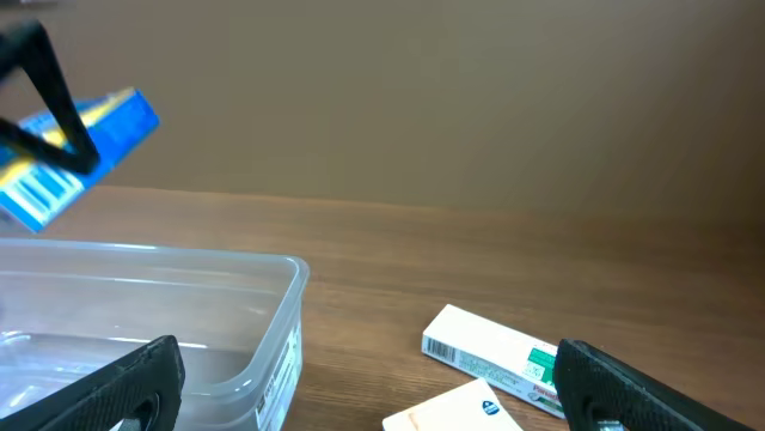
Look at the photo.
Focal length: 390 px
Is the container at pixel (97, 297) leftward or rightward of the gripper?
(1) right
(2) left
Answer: (2) left
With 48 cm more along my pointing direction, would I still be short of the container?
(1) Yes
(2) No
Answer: (2) No
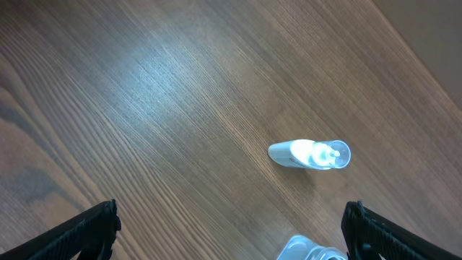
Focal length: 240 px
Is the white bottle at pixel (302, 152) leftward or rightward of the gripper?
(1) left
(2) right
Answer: (2) right
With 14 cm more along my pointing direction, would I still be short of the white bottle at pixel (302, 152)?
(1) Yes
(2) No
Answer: (1) Yes
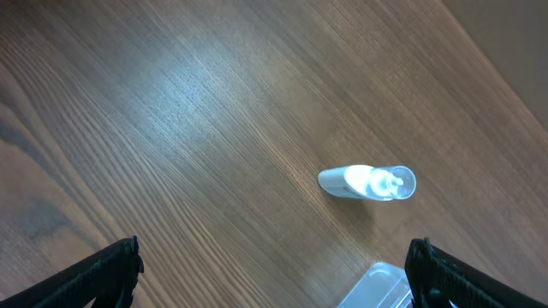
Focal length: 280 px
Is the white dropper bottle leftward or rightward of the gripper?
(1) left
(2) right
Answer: (2) right
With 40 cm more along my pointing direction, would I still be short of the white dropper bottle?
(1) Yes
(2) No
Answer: (2) No
